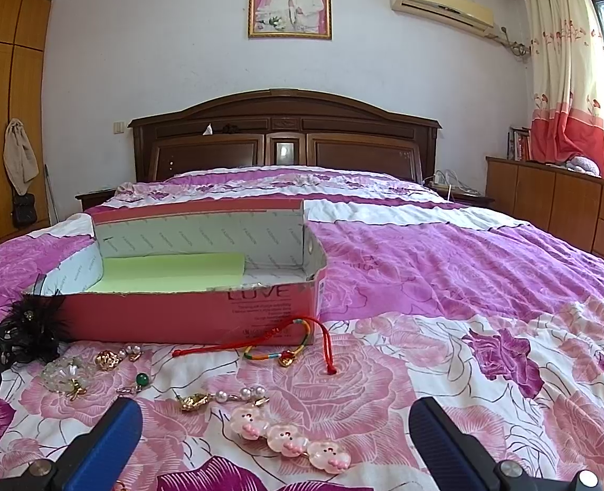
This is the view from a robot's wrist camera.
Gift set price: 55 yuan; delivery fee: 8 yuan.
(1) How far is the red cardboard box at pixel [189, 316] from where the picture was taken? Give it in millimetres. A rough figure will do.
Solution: approx. 225 mm
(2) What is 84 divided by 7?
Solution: 84 divided by 7 is 12.
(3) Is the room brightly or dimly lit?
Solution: Brightly lit
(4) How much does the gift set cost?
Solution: 55 yuan
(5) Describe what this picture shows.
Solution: An open box and several small accessories lie on a bed with a flowered purple, pink and white cover, with a dark wooden headboard behind.
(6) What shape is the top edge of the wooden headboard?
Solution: A gentle arch
